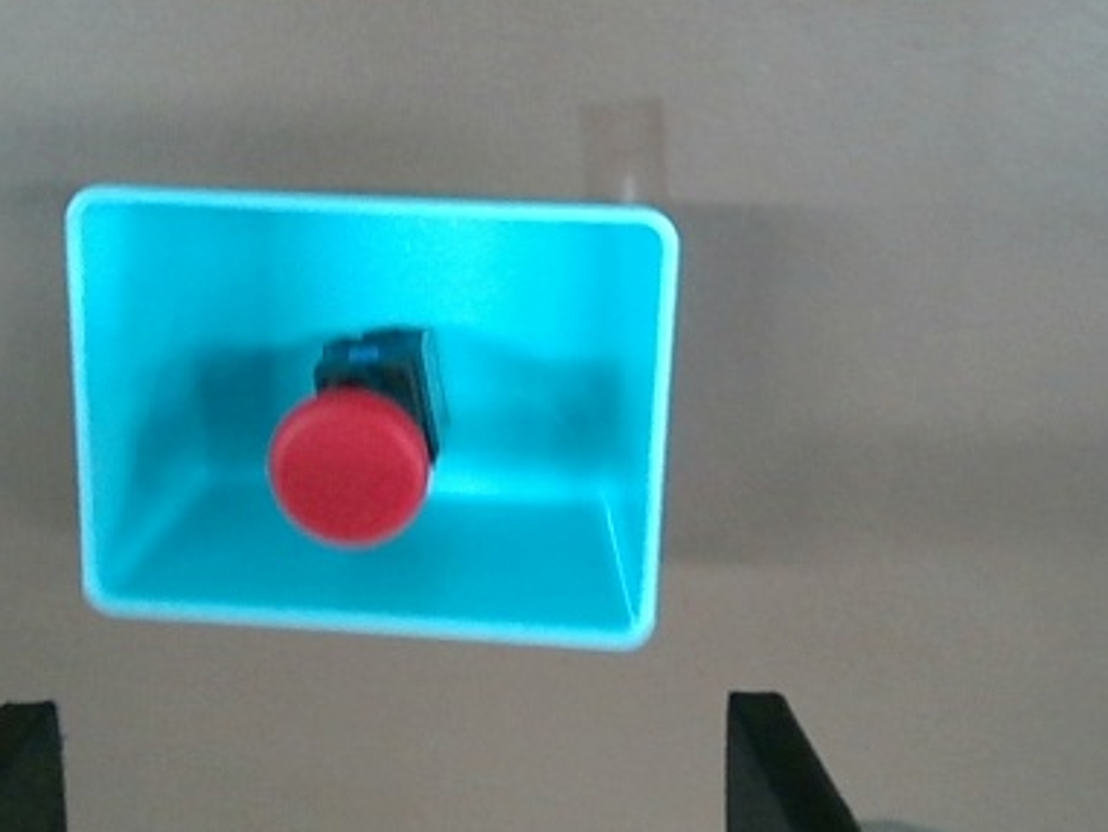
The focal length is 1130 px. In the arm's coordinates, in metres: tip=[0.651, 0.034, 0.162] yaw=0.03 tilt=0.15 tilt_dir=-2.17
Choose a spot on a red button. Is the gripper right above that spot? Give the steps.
Red button: pixel (350, 458)
Spot straight below the gripper: (492, 371)
Error right in the image ≈ -0.029 m
Error up in the image ≈ 0.001 m
Image right, in the arm's axes = (cos(yaw), sin(yaw)) = (cos(0.03), sin(0.03)) = (1.000, 0.030)
Image up, in the arm's axes = (-sin(yaw), cos(yaw)) = (-0.030, 1.000)
Move = error right * image right + error up * image up = -0.029 * (1.000, 0.030) + 0.001 * (-0.030, 1.000) = (-0.029, 0.000) m
New position = tip + move = (0.651, 0.034) + (-0.029, 0.000) = (0.622, 0.034) m
Distance to move = sqrt((-0.029)^2 + 0.000^2) = 0.029 m
Lined up (within 0.02 m)? 0.029 >= 0.02, so no
